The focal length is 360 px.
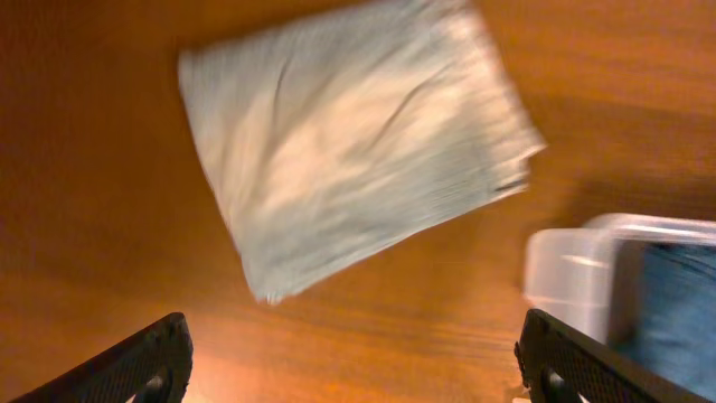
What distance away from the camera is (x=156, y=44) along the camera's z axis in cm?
38.9

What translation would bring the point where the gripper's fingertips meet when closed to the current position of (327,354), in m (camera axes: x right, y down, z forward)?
(-0.033, 0.122, 0.278)

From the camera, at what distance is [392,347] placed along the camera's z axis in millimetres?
368

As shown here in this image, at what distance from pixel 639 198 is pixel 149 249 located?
50.3cm

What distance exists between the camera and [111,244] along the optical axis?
0.391 meters

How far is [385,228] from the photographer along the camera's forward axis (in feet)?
1.211

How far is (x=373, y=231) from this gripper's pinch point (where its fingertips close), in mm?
275

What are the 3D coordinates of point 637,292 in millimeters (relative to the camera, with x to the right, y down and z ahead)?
(269, 88, 350)

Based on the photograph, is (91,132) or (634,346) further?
(91,132)

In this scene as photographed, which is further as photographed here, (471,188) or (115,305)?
(115,305)

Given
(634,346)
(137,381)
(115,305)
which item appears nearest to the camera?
(137,381)

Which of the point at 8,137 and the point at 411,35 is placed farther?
the point at 8,137

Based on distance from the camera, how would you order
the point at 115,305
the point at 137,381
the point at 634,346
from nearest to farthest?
the point at 137,381
the point at 634,346
the point at 115,305

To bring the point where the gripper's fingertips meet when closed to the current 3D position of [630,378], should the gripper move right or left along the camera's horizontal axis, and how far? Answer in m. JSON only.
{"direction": "right", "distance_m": 0.046}

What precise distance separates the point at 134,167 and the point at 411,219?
301mm

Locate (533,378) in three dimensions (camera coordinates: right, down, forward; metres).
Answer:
(0.043, 0.044, 0.090)

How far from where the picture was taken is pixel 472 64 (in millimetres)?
363

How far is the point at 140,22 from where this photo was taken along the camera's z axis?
390 millimetres

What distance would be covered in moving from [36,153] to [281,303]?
32.0 cm

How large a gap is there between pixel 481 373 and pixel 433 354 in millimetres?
51

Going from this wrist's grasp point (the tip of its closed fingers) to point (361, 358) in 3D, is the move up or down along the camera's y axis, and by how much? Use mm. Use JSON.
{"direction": "down", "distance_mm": 126}

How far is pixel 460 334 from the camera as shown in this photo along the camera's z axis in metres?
0.363

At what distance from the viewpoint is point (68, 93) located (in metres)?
0.396

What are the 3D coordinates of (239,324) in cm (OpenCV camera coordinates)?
(-12.7, 12.7, 38.0)

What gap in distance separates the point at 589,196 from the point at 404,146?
0.188m

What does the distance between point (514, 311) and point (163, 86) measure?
1.420 feet

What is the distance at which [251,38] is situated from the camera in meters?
0.380
